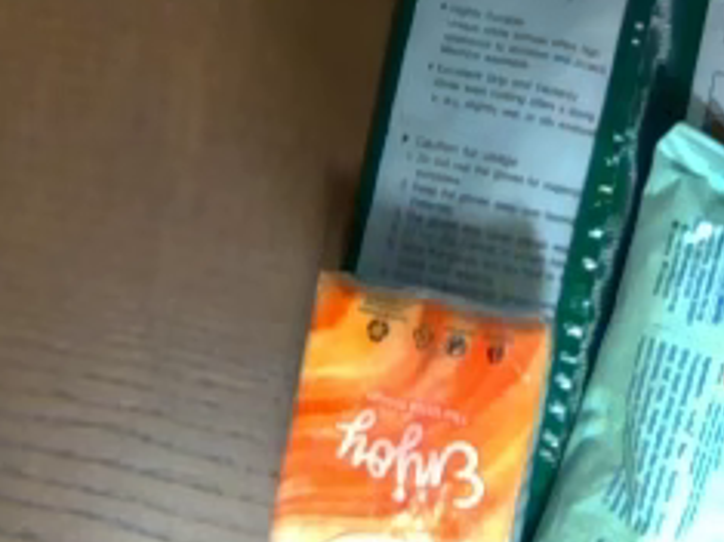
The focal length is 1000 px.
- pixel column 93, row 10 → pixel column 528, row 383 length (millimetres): 139
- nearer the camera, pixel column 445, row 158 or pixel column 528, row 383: pixel column 528, row 383
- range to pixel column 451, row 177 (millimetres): 235
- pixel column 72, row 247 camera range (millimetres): 248
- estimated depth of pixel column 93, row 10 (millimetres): 246
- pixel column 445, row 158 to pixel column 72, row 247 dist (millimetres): 93
